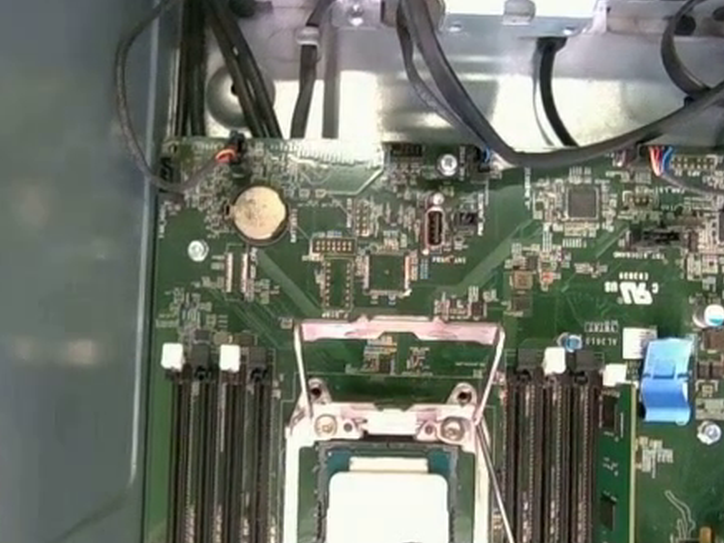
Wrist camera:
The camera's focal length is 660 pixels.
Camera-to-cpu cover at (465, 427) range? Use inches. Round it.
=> 9 inches
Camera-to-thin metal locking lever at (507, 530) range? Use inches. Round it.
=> 9 inches
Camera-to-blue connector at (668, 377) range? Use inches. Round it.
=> 10 inches
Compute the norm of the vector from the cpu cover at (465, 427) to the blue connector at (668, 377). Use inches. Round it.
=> 3 inches
